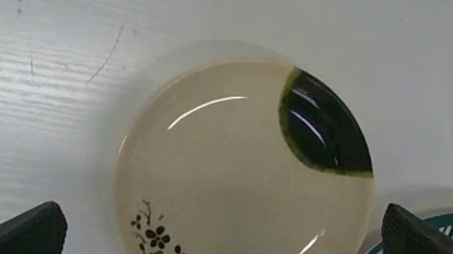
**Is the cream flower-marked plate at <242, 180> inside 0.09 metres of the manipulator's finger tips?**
Nope

